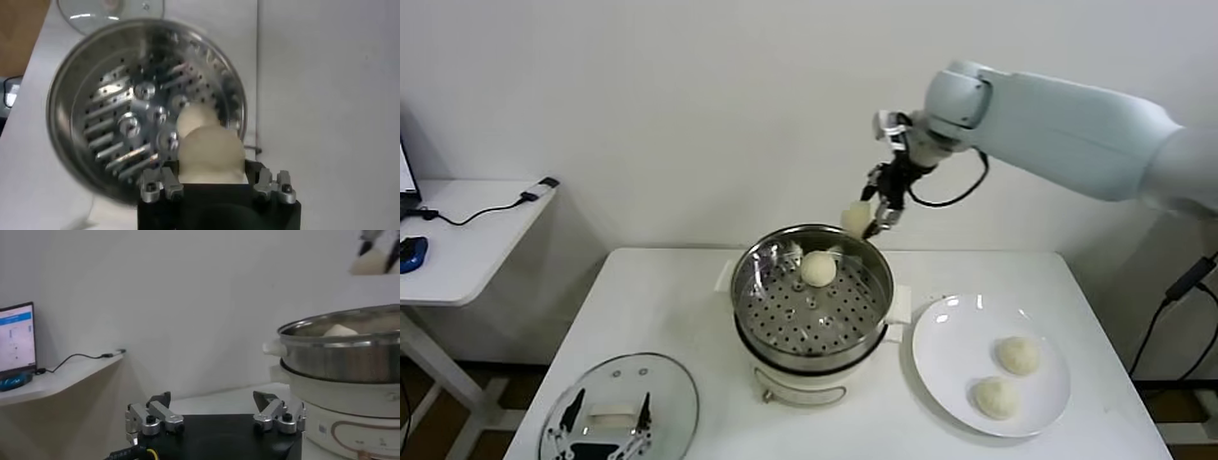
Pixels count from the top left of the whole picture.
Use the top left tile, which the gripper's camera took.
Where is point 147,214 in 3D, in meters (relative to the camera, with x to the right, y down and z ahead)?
(-0.037, 0.065, 0.135)

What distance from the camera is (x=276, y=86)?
2.082 feet

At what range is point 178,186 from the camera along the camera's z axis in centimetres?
15.5

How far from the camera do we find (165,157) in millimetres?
363

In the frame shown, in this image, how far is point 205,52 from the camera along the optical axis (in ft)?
1.211

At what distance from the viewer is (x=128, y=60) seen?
0.386m

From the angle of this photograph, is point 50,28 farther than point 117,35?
Yes

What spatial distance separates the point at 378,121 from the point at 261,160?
47.7 centimetres

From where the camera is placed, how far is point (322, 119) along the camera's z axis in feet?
2.115

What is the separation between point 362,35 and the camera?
30.93 inches

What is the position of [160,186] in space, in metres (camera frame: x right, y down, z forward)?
(-0.033, 0.055, 0.158)

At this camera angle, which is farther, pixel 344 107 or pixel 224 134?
pixel 344 107

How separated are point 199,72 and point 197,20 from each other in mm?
306

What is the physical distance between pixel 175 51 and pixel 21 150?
39.8cm

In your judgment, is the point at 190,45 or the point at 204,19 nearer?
the point at 190,45

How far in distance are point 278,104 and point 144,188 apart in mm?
550

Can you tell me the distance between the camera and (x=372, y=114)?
69.7 centimetres

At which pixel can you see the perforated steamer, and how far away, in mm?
(111, 106), 361 mm
